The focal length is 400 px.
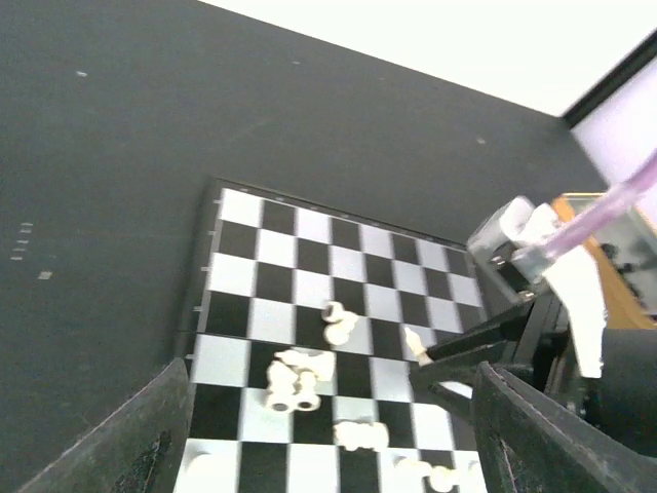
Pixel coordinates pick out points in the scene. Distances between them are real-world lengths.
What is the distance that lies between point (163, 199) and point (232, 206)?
0.055 m

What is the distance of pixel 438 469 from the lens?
0.904ft

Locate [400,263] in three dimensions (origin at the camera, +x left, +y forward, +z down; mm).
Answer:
(-65, 372, 13)

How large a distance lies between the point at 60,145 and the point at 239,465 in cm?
27.2

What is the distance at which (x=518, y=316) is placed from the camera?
225 mm

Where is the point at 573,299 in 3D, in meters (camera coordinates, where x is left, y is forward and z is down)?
(-0.104, 0.171, 0.022)

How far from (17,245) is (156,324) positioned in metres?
0.102

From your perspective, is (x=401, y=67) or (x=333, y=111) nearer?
(x=333, y=111)

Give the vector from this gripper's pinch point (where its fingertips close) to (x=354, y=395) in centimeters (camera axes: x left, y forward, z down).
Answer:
(-1.7, 18.8, 7.0)

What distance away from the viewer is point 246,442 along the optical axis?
239 mm

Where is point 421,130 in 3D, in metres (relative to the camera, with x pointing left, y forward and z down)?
(-0.124, 0.548, -0.161)

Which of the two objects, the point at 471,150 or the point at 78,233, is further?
the point at 471,150

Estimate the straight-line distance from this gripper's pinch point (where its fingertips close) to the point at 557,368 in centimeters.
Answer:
13.3

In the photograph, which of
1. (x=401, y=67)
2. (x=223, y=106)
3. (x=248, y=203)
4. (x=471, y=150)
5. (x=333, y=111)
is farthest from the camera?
(x=401, y=67)

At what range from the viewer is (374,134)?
1.629ft

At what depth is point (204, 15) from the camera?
0.487 metres

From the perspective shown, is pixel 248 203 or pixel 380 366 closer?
pixel 380 366

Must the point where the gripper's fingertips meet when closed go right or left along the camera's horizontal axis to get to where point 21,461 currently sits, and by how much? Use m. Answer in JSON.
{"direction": "left", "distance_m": 0.042}

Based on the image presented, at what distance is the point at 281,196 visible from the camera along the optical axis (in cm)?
35.6

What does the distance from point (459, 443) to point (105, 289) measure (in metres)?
0.275

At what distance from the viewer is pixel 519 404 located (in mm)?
72

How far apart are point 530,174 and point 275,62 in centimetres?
41.2

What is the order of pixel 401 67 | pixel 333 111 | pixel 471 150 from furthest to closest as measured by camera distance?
pixel 401 67 > pixel 471 150 > pixel 333 111

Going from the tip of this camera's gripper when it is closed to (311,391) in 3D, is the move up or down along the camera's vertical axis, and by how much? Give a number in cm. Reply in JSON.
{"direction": "down", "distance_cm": 5.9}

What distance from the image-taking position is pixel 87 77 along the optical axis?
0.358 metres

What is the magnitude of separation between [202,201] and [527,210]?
0.247 meters

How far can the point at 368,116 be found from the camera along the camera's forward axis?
0.512 meters
